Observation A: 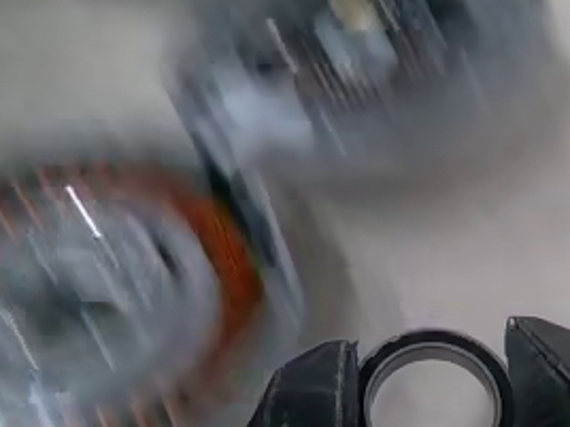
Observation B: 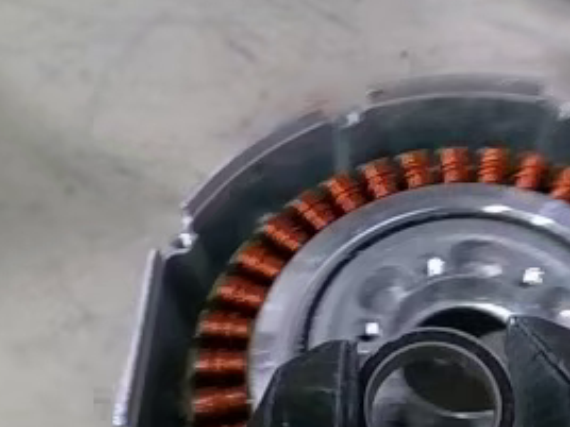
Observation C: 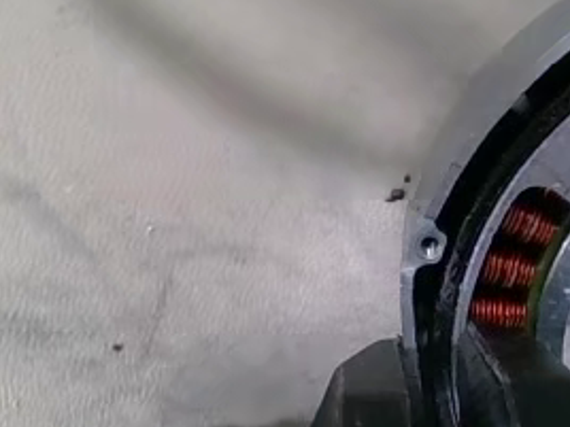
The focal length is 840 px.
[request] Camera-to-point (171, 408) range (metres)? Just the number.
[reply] 0.12
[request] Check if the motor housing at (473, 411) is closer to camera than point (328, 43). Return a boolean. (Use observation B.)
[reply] true
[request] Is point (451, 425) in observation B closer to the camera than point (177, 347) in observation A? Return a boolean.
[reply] true
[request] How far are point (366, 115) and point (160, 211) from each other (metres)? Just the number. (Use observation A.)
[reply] 0.05
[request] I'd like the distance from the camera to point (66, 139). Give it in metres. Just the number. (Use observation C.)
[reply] 0.12
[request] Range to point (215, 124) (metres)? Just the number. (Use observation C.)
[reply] 0.12
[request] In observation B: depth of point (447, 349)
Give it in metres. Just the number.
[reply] 0.10
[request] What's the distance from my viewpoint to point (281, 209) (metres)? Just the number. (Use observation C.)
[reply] 0.12
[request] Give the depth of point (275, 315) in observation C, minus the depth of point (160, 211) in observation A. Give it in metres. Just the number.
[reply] -0.05
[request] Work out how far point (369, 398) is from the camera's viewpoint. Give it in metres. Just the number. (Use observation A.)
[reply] 0.10
